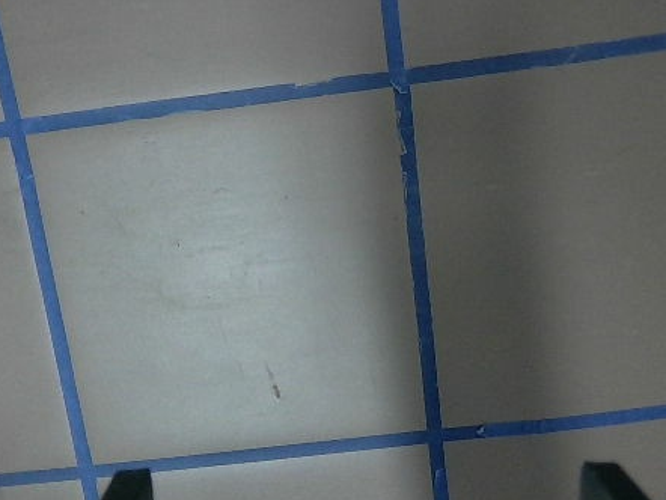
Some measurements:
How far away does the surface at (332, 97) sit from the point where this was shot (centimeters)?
42.4
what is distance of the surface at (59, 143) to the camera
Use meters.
0.428
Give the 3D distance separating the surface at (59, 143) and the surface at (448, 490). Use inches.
13.6
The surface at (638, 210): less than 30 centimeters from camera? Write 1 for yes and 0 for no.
0
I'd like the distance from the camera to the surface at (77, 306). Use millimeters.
453
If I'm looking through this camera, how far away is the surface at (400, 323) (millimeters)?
458
